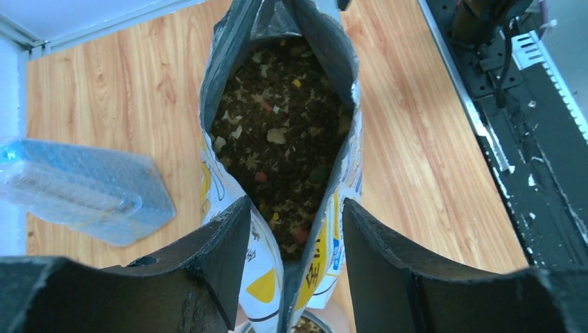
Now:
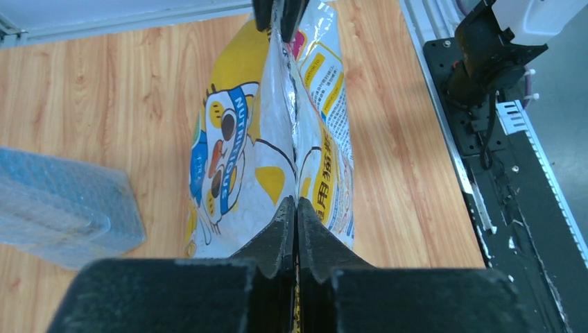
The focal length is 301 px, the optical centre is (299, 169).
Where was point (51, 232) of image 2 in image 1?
[92, 210]
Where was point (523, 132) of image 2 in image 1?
[540, 64]
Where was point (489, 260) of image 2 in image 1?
[508, 200]
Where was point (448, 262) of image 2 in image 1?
[464, 206]
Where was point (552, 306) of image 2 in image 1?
[578, 239]
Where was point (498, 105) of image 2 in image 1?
[511, 39]
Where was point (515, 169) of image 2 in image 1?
[532, 104]
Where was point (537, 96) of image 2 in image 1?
[554, 22]
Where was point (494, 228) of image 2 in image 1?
[512, 168]
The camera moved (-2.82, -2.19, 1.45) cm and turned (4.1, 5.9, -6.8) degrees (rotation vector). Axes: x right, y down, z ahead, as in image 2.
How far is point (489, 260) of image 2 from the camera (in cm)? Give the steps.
Same point in image 1: (508, 200)
Lens distortion: small
Without the rotation = (508, 200) rotated by (-4.1, -5.9, 6.8) degrees = (461, 241)
Parallax in x = 461 - 489 = -28 px
Pixels from centre = 461 - 299 = 162 px
Depth = (focal length * move right - pixels from centre * move ahead) / parallax = (301 * (-2.82) - 162 * 1.45) / (-28) = (-848.82 - 234.9) / (-28) = -1083.72 / (-28) = 38.7 cm
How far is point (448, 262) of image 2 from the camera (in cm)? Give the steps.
Same point in image 1: (464, 206)
Lens distortion: small
Without the rotation = (464, 206) rotated by (-4.1, -5.9, 6.8) degrees = (421, 243)
Parallax in x = 421 - 448 = -27 px
Pixels from centre = 421 - 299 = 122 px
Depth = (focal length * move right - pixels from centre * move ahead) / parallax = (301 * (-2.82) - 122 * 1.45) / (-27) = (-848.82 - 176.9) / (-27) = -1025.72 / (-27) = 38.0 cm
